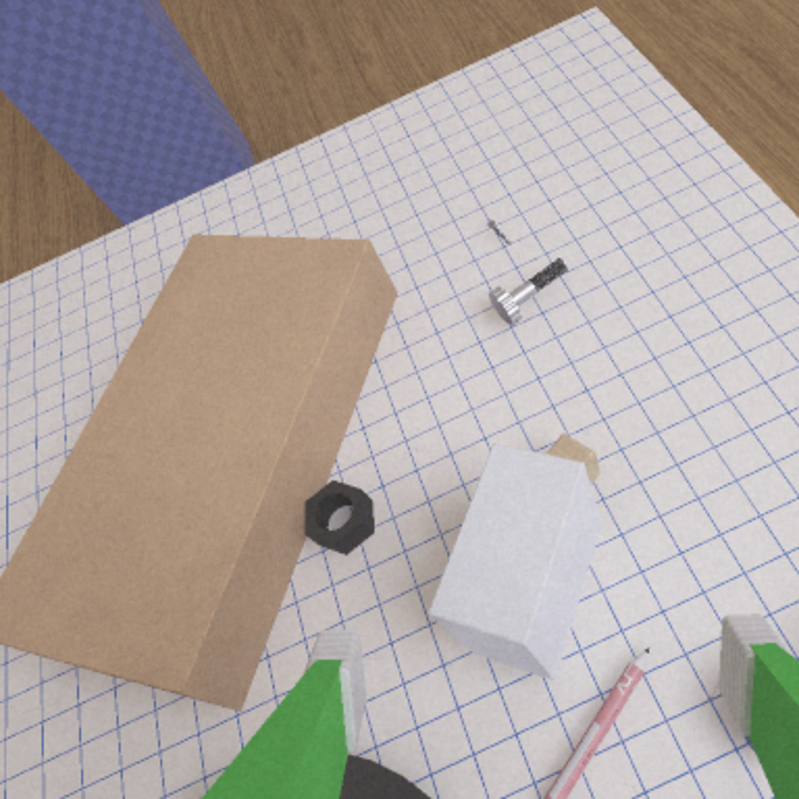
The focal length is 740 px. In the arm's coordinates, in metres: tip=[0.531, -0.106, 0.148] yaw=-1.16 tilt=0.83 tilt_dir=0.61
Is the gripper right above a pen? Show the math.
Pen: at (598, 729)
Going straight down, the gripper lands at: (617, 753)
Gap right in the picture ~ -0.006 m
Gap up in the picture ~ 0.009 m
Picture right, in the arm's axes = (cos(yaw), sin(yaw)) = (cos(-1.16), sin(-1.16)) = (0.399, -0.917)
Picture up, in the arm's axes = (-sin(yaw), cos(yaw)) = (0.917, 0.399)
Move = gap right * picture right + gap up * picture up = -0.006 * (0.399, -0.917) + 0.009 * (0.917, 0.399) = (0.006, 0.009) m
Target = tip + move = (0.531, -0.106) + (0.006, 0.009) = (0.537, -0.097) m
Distance to move = sqrt(0.006**2 + 0.009**2) = 0.011 m
Lined up (within 0.02 m)? 0.011 < 0.02, so yes
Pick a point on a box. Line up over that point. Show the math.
Box: at (521, 560)
Going straight down, the gripper lands at: (617, 753)
Gap right in the picture ~ -0.023 m
Gap up in the picture ~ 0.063 m
Picture right, in the arm's axes = (cos(yaw), sin(yaw)) = (cos(-1.16), sin(-1.16)) = (0.399, -0.917)
Picture up, in the arm's axes = (-sin(yaw), cos(yaw)) = (0.917, 0.399)
Move = gap right * picture right + gap up * picture up = -0.023 * (0.399, -0.917) + 0.063 * (0.917, 0.399) = (0.049, 0.046) m
Target = tip + move = (0.531, -0.106) + (0.049, 0.046) = (0.580, -0.060) m
Distance to move = sqrt(0.049**2 + 0.046**2) = 0.067 m
Lined up to begin with (within 0.02 m)? 0.067 >= 0.02, so no
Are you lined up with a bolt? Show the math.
Bolt: at (525, 292)
Going straight down, the gripper lands at: (617, 753)
Gap right in the picture ~ -0.021 m
Gap up in the picture ~ 0.244 m
Picture right, in the arm's axes = (cos(yaw), sin(yaw)) = (cos(-1.16), sin(-1.16)) = (0.399, -0.917)
Picture up, in the arm's axes = (-sin(yaw), cos(yaw)) = (0.917, 0.399)
Move = gap right * picture right + gap up * picture up = -0.021 * (0.399, -0.917) + 0.244 * (0.917, 0.399) = (0.215, 0.117) m
Target = tip + move = (0.531, -0.106) + (0.215, 0.117) = (0.746, 0.011) m
Distance to move = sqrt(0.215**2 + 0.117**2) = 0.245 m
Lined up (within 0.02 m)? 0.245 >= 0.02, so no
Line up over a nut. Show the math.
Nut: at (327, 506)
Going straight down, the gripper lands at: (617, 753)
Gap right in the picture ~ -0.138 m
Gap up in the picture ~ 0.128 m
Picture right, in the arm's axes = (cos(yaw), sin(yaw)) = (cos(-1.16), sin(-1.16)) = (0.399, -0.917)
Picture up, in the arm's axes = (-sin(yaw), cos(yaw)) = (0.917, 0.399)
Move = gap right * picture right + gap up * picture up = -0.138 * (0.399, -0.917) + 0.128 * (0.917, 0.399) = (0.062, 0.178) m
Target = tip + move = (0.531, -0.106) + (0.062, 0.178) = (0.593, 0.072) m
Distance to move = sqrt(0.062**2 + 0.178**2) = 0.188 m
Lined up to begin with (within 0.02 m)? 0.188 >= 0.02, so no
